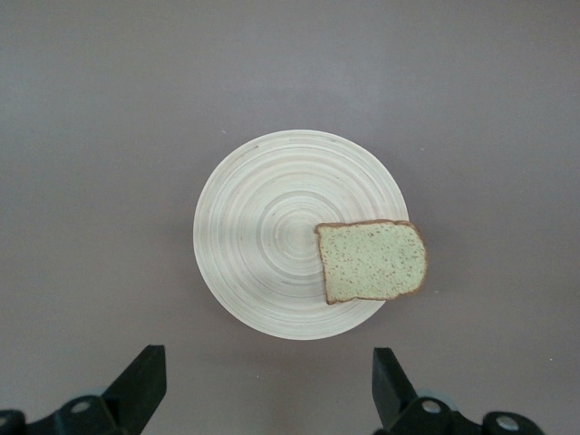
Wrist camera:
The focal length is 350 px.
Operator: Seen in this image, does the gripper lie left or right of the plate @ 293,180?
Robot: left
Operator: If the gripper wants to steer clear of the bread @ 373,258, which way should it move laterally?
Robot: left
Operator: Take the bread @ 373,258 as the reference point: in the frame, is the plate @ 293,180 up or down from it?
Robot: up
